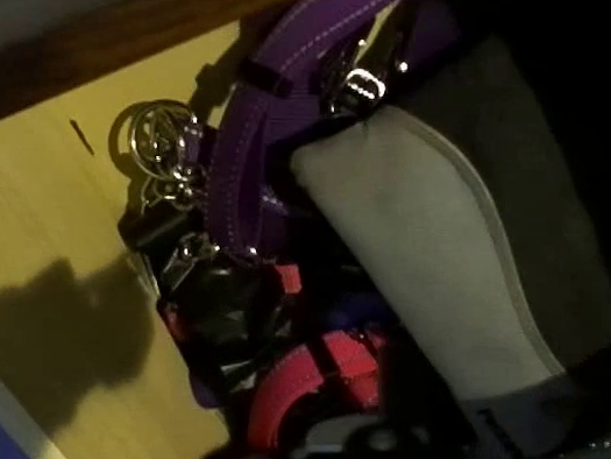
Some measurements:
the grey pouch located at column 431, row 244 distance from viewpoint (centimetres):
35.6
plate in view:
no
